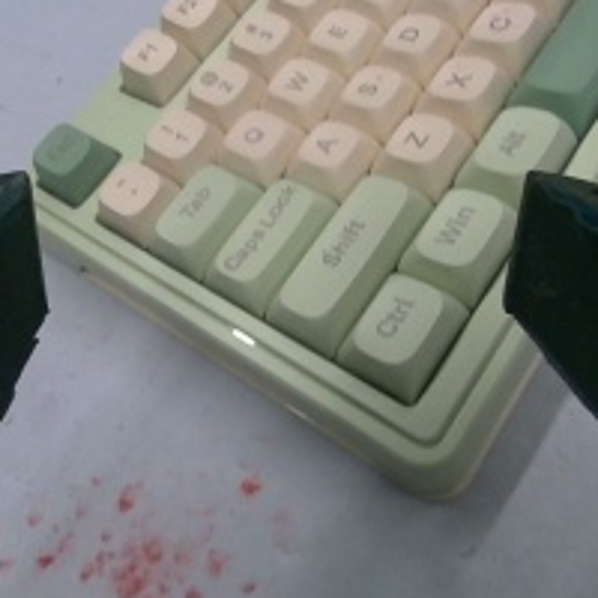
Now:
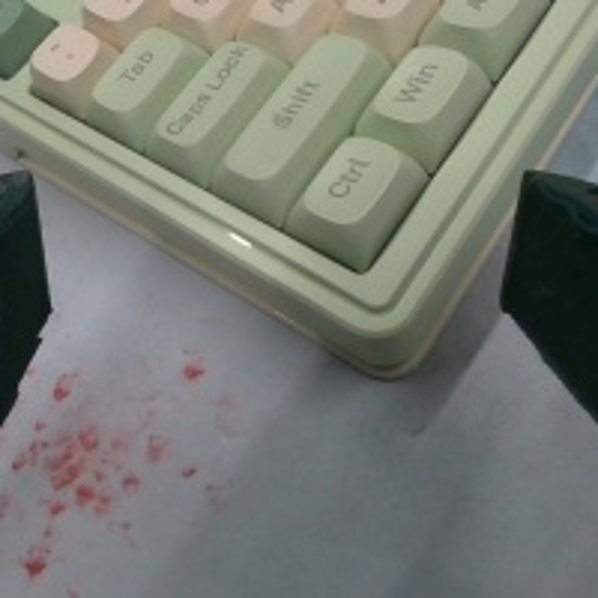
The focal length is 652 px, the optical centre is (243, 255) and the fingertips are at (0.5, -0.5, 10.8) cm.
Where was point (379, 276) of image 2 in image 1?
[426, 410]
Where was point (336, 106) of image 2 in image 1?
[381, 246]
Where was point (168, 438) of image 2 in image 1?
[228, 552]
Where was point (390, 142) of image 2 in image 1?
[432, 282]
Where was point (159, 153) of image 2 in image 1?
[217, 283]
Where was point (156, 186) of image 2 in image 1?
[214, 314]
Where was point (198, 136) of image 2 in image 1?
[255, 272]
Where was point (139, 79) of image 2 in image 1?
[198, 214]
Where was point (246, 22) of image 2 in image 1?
[295, 161]
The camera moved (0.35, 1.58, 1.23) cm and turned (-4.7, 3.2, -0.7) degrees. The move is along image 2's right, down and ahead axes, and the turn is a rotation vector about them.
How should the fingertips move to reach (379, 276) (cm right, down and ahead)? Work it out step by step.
Match in image 1: (426, 410)
Lens distortion: small
With the camera's turn undone = (426, 410) rotated by (4.7, -3.2, 0.7) degrees = (383, 355)
Shift in y = 355 - 276 = 79 px
Pixels from centre = 355 - 255 = 100 px
Depth = (focal length * move down - pixels from centre * move ahead) / shift = (652 * 1.58 - 100 * 1.23) / 79 = (1030.16 - 123) / 79 = 907.16 / 79 = 11.5 cm
Right of the camera = (x - centre x) * depth / focal length = (379 - 243) * 11.5 / 652 = 2.4 cm
Down from the camera = (y - centre y) * depth / focal length = (276 - 255) * 11.5 / 652 = 0.4 cm
From the fingertips = (right, down, depth) - fingertips = (2.4, 0.4, 11.5) - (0.5, -0.5, 10.8) = (1.9, 0.9, 0.7) cm
Between the fingers? maybe
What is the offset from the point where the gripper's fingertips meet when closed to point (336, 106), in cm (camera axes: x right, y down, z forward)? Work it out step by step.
Match in image 1: (381, 246)
Lens distortion: small
With the camera's turn undone = (381, 246) rotated by (4.7, -3.2, 0.7) degrees = (344, 194)
Shift in y = 194 - 106 = 88 px
Pixels from centre = 194 - 255 = -61 px
Depth = (focal length * move down - pixels from centre * move ahead) / shift = (652 * 1.58 - (-61) * 1.23) / 88 = (1030.16 - (-75.03)) / 88 = 1105.19 / 88 = 12.6 cm
Right of the camera = (x - centre x) * depth / focal length = (336 - 243) * 12.6 / 652 = 1.8 cm
Down from the camera = (y - centre y) * depth / focal length = (106 - 255) * 12.6 / 652 = -2.9 cm
From the fingertips = (right, down, depth) - fingertips = (1.8, -2.9, 12.6) - (0.5, -0.5, 10.8) = (1.3, -2.4, 1.8) cm
Between the fingers? no
